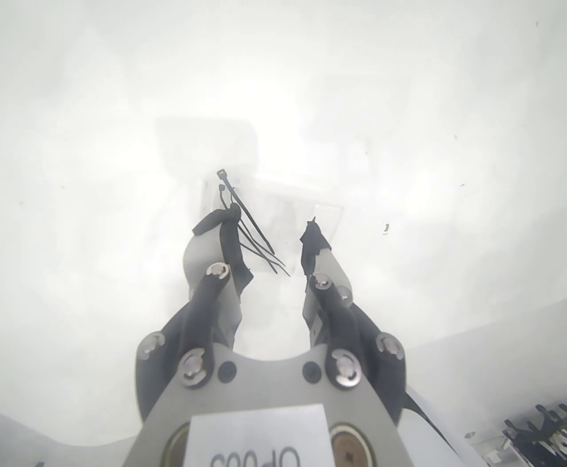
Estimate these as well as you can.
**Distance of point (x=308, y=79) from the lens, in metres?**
0.138 m

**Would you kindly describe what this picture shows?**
A grey and black two-fingered gripper reaches over a white surface where a few thin black strips that look like cable ties lie on what seems to be a clear plastic bag.

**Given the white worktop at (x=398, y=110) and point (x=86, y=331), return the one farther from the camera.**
point (x=86, y=331)

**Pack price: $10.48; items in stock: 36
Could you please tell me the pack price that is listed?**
The listed pack price is $10.48.

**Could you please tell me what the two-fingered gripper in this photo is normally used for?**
It is normally used for grasping, holding and moving objects.

